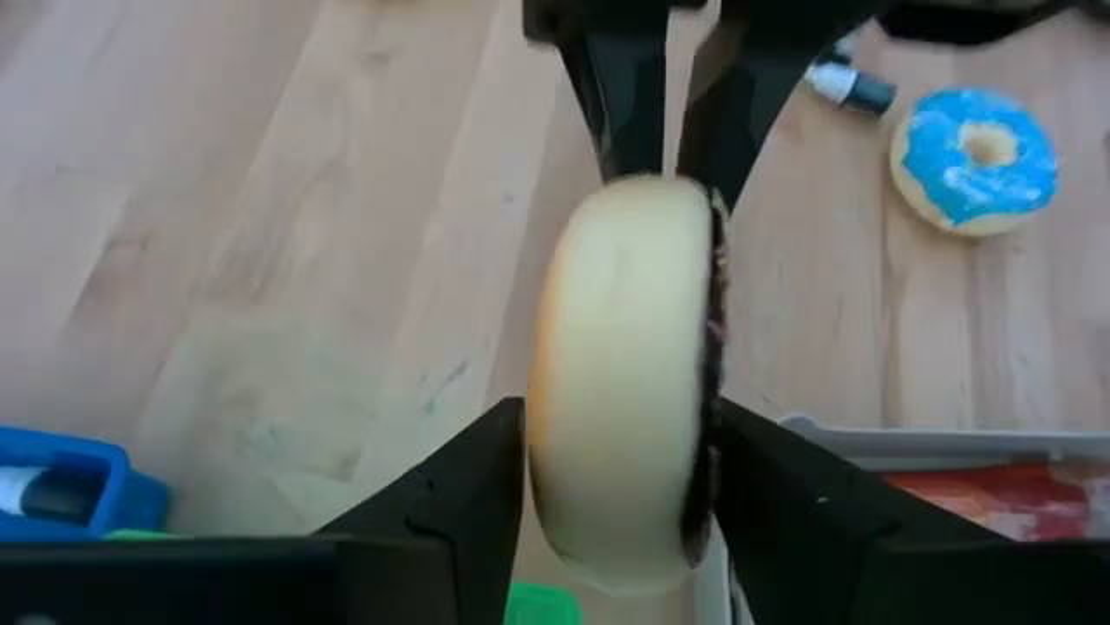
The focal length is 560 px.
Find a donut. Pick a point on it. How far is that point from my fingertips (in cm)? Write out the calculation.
Where the fingertips would meet: at (611, 417), depth: about 11.0 cm
Donut: at (973, 155), depth: about 28.6 cm
Ahead = object depth - fingertip depth = 28.6 - 11.0 = 17.6 cm
Right of the fingertips: about 20.3 cm
Down from the fingertips: about -10.3 cm
Distance = sqrt(ahead^2 + right^2 + down^2) = sqrt(17.6^2 + 20.3^2 + (-10.3)^2) = 28.8 cm
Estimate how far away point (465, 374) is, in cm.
25.6
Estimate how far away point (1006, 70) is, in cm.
34.7
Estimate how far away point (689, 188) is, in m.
0.10
